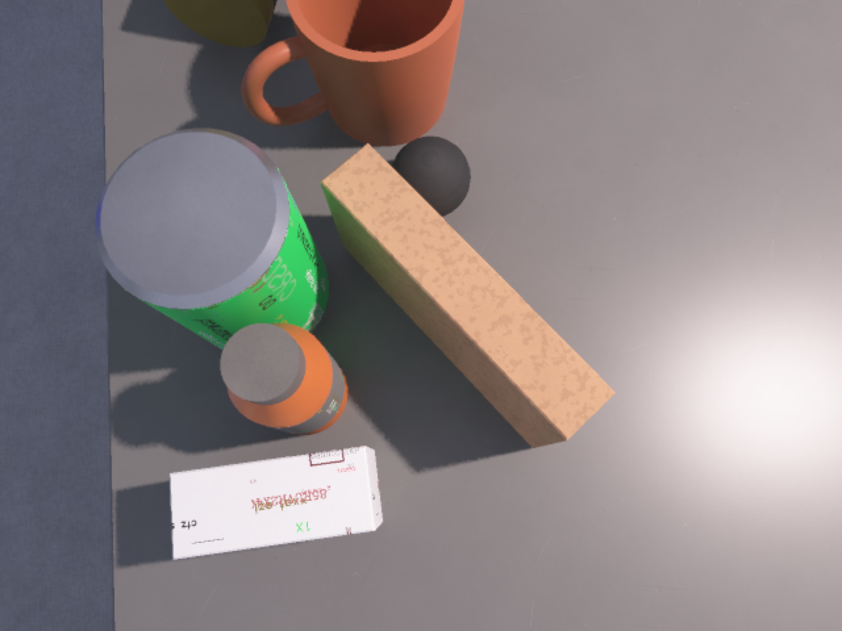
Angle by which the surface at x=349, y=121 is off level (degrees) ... 85
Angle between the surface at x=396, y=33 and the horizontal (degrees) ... 85
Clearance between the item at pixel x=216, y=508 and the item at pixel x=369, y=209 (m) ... 0.060
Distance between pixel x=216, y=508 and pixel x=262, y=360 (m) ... 0.075
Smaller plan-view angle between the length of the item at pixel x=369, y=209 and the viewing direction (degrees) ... 41
